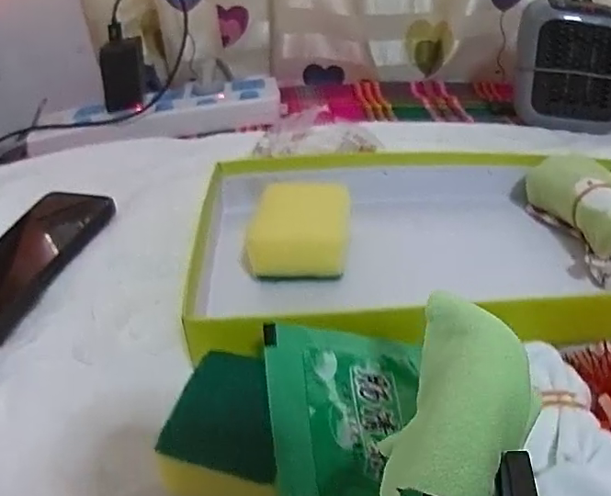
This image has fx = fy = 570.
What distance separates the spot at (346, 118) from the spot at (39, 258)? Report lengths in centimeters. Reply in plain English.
About 32.3 cm.

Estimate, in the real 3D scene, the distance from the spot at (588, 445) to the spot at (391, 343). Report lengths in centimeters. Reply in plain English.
The distance is about 8.7 cm.

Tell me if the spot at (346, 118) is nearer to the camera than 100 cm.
yes

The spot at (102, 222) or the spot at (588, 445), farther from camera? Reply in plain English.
The spot at (102, 222) lies farther out.

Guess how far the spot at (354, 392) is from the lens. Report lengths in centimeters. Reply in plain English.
It's roughly 19.9 cm from the lens.

